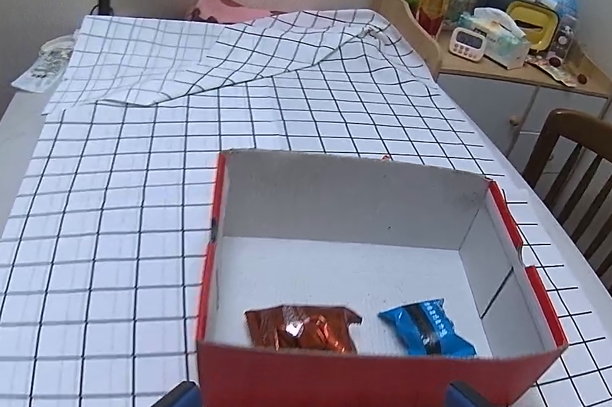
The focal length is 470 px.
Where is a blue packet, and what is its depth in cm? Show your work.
Pixel: (424, 329)
Endpoints: (406, 347), (449, 319)
Size in the image = √((449 − 406)² + (347 − 319)²) = 51 px
Physical size ≈ 4.8 cm
Distance = focal length × physical size / size in the image = 470 × 4.8 / 51 = 44.2 cm
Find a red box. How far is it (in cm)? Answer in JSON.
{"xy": [368, 235], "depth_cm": 52.4}
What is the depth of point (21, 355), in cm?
36.6
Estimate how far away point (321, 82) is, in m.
0.79
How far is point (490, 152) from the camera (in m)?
0.73
